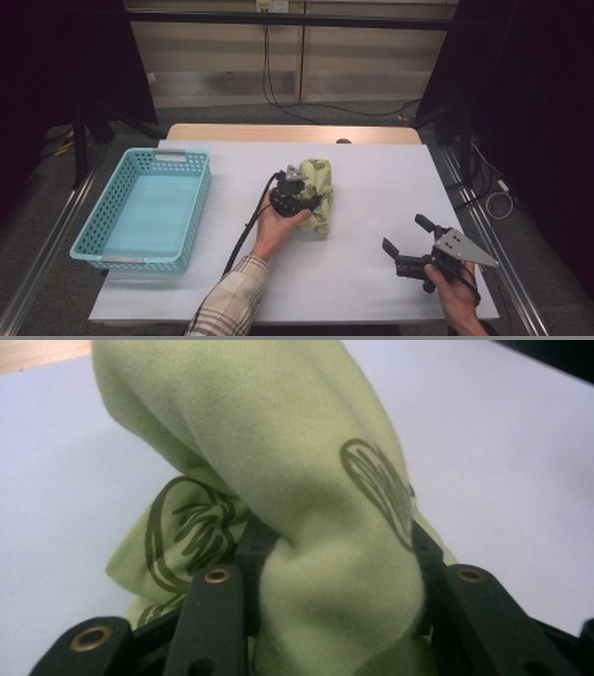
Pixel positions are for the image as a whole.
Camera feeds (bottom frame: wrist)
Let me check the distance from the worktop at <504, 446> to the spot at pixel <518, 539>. 0.088 metres
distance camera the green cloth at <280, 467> 0.062 metres
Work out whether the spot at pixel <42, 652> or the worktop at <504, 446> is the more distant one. the worktop at <504, 446>
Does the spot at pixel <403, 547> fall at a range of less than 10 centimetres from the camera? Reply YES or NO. YES
